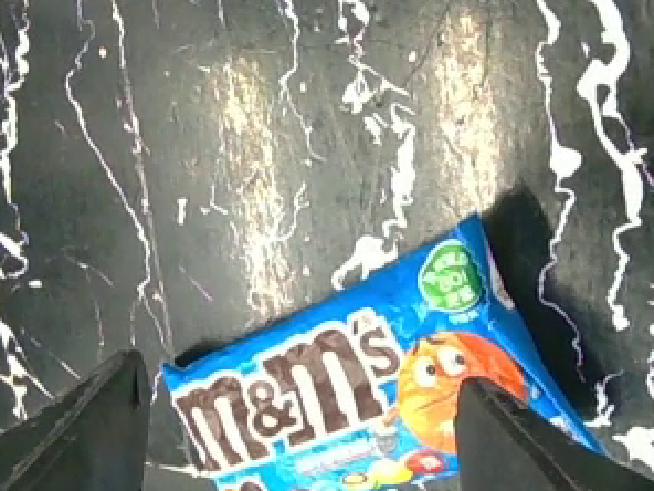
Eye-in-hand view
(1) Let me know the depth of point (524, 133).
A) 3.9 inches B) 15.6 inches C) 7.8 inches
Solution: C
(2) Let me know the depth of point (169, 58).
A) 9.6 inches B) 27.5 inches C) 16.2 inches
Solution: A
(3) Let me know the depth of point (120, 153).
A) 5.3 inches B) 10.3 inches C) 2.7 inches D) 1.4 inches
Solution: B
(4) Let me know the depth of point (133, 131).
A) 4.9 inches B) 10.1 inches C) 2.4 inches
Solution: B
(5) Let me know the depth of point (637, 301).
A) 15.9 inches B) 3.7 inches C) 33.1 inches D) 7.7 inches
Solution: D
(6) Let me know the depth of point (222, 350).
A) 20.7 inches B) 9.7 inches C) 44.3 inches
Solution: B
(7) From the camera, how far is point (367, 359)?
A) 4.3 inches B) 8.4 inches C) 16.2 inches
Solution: B
